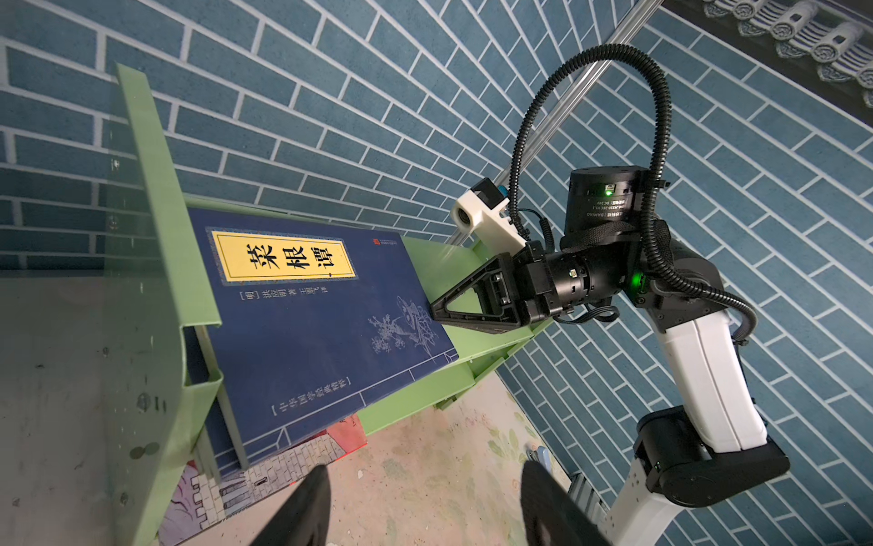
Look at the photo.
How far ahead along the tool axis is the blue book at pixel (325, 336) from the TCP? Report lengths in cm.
11.2 cm.

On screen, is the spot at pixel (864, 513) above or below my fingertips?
Below.

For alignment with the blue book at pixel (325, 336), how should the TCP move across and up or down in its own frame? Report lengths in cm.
6.4 cm left, then 2.5 cm down.

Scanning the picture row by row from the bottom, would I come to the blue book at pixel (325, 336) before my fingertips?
No.

